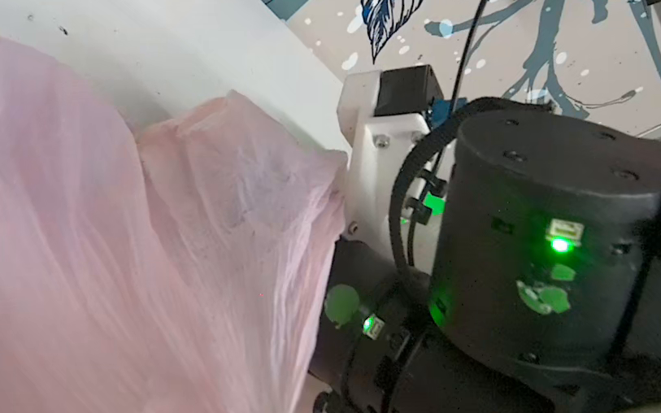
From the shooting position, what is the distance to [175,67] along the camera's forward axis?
0.44 meters

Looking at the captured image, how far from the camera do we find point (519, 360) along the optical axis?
16.9 cm

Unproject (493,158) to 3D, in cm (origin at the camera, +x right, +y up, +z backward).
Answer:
(4.3, 1.3, -15.4)

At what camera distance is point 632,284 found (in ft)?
0.52

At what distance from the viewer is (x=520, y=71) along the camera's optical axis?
828mm

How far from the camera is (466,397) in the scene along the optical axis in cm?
19.1

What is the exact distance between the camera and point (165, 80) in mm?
420

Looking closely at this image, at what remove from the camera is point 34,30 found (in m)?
0.32

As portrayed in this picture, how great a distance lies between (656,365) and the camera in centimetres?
16.7

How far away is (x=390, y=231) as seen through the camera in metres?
0.22

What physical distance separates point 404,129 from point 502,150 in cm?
9.5

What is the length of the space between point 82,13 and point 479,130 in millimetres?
316

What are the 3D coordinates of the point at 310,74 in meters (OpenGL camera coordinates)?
(-0.028, 0.157, -0.684)

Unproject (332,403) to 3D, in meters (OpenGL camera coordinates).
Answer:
(-0.001, -0.072, -0.224)
